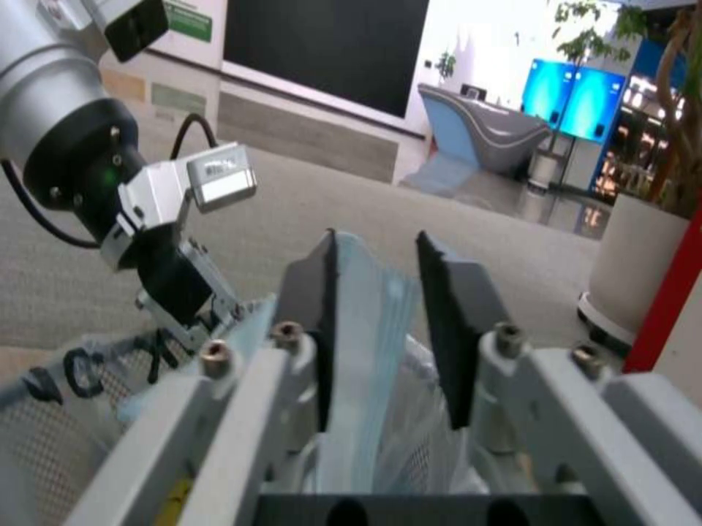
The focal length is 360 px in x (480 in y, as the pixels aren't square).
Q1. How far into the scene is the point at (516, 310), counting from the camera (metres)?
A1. Around 1.497 metres.

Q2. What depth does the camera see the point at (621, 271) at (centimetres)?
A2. Around 142.8 centimetres.

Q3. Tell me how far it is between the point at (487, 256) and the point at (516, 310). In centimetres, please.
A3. Around 46.3 centimetres.

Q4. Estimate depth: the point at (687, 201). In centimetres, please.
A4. Around 134.0 centimetres.

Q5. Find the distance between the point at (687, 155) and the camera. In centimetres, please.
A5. Around 136.5 centimetres.

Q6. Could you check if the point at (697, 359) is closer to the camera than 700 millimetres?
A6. No.

